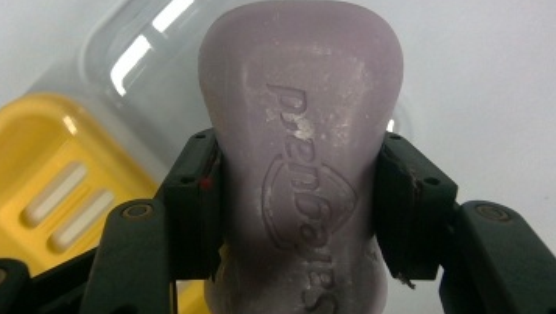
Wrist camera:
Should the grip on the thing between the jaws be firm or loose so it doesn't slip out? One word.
Firm
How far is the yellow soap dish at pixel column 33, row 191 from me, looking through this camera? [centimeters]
The yellow soap dish at pixel column 33, row 191 sits about 15.1 cm away.
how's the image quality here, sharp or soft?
a bit soft and grainy
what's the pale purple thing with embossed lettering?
a bar of soap
